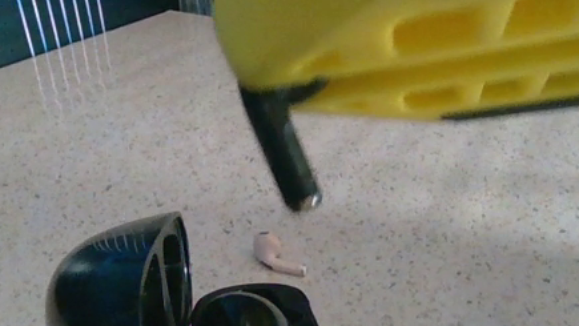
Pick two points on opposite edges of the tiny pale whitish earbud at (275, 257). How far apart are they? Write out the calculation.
Real span ≈ 2.9 cm
Opposite edges: (255, 237), (294, 276)
Span in pixels = √((294 − 255)² + (276 − 237)²) = 55 px
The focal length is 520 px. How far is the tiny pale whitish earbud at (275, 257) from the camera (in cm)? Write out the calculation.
Distance = focal length × real span ÷ span in pixels = 520 × 2.9 ÷ 55 = 27.4 cm
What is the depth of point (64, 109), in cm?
46.3
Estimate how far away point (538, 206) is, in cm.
32.4
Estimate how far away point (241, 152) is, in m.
0.39
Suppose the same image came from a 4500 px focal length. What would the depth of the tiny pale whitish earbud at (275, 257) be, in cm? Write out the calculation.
Distance = focal length × real span ÷ span in pixels = 4500 × 2.9 ÷ 55 = 237.3 cm
